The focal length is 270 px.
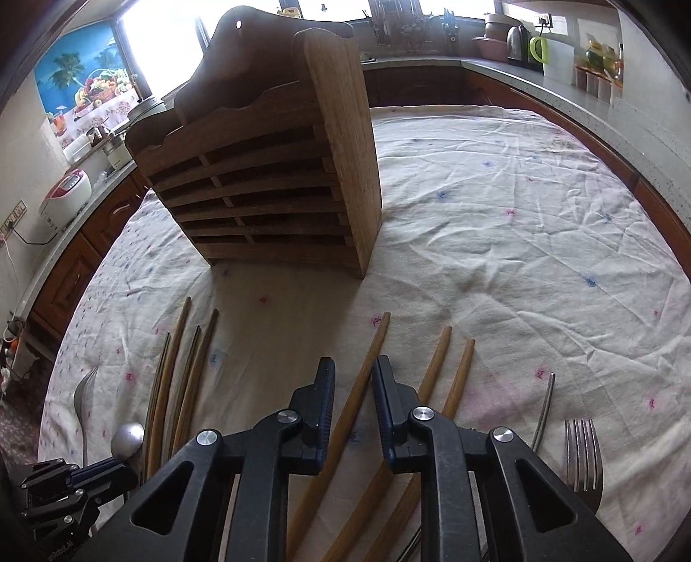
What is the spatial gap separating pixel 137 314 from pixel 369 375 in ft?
0.728

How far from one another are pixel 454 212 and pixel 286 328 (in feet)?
0.471

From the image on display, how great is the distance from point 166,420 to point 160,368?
41mm

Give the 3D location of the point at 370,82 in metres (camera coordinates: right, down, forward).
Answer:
(0.076, -0.854, 0.805)

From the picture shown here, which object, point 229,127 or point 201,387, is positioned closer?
point 229,127

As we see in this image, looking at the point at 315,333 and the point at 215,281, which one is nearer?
the point at 315,333

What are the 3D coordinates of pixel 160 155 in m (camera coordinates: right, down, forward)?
(-0.115, -0.085, 0.113)

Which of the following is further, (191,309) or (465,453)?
(191,309)

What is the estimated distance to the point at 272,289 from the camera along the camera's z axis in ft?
0.561

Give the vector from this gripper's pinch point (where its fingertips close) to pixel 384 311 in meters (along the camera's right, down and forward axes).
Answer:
(0.017, -0.028, 0.016)

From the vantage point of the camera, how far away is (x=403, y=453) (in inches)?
2.66

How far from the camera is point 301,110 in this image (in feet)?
0.273

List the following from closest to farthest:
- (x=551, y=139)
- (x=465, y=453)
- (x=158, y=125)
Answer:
(x=465, y=453) < (x=158, y=125) < (x=551, y=139)

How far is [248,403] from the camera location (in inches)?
5.00

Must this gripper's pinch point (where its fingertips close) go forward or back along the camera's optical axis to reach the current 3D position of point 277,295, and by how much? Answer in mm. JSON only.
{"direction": "forward", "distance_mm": 38}

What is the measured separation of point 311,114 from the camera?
0.278 feet

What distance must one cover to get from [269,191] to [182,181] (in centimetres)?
6.4

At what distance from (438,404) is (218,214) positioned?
16.4 centimetres

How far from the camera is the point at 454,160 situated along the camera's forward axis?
22.7cm

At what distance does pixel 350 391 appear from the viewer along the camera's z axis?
0.122m

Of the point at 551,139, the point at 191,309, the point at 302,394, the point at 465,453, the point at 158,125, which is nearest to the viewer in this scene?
the point at 465,453

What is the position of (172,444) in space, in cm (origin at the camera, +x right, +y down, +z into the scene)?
(-10.8, 8.9, 11.5)

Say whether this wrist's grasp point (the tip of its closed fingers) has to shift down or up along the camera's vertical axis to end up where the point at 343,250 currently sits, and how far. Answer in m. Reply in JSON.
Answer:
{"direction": "up", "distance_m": 0.062}

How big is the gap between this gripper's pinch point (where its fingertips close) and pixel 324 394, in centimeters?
3.8

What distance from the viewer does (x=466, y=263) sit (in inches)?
5.99

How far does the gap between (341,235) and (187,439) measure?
0.150m

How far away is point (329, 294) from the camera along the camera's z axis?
0.522 ft
